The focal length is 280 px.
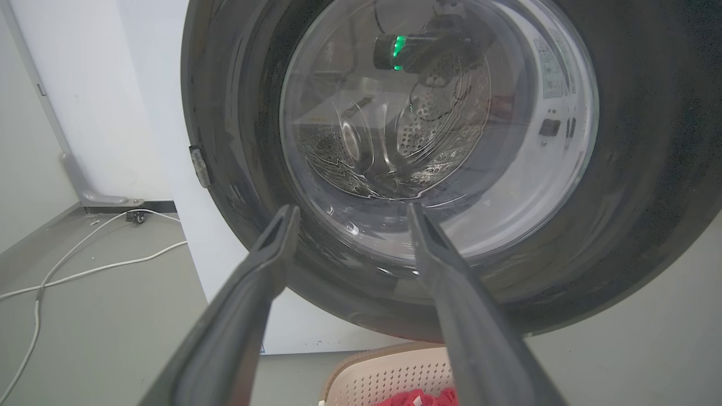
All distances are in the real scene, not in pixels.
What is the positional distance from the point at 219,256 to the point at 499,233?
1.388 ft

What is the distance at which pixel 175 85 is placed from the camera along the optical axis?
29.6 centimetres

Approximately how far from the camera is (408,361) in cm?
45.2

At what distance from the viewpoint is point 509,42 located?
0.319 metres

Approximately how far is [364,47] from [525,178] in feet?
0.938

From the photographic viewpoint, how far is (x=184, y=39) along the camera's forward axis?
0.258 m

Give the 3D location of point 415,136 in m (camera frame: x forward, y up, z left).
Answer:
(0.395, 0.084, -0.081)

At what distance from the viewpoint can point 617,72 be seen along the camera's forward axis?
0.916 ft

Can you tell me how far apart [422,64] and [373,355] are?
0.427 metres

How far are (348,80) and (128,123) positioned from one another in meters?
0.896

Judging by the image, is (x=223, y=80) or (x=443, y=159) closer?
(x=223, y=80)

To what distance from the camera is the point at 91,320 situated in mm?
639

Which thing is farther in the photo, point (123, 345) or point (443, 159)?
point (123, 345)

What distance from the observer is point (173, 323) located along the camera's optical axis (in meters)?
0.636

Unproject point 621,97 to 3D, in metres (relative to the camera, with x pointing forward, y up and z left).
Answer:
(0.290, 0.106, -0.288)

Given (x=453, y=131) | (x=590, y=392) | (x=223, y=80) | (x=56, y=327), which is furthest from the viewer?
(x=56, y=327)

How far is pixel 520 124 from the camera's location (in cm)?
37.1
